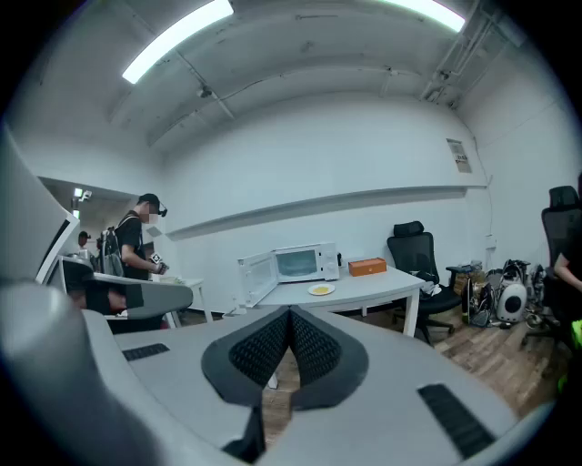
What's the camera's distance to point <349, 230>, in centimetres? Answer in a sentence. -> Relative to the camera, point <349, 230> sits at a depth of 154.0 cm.
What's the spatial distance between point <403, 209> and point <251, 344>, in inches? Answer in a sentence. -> As the crow flies, point <403, 209> to point <251, 344> is 77.9 in.
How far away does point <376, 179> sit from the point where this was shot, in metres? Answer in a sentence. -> The estimated depth of point <376, 179> from the camera is 1.346 m.
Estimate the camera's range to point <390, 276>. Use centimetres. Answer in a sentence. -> Point <390, 276> appears at a camera distance of 72.9 cm.
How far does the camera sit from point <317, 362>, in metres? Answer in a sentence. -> Point <317, 362> is at a depth of 0.066 m.
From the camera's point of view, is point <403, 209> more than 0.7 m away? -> Yes
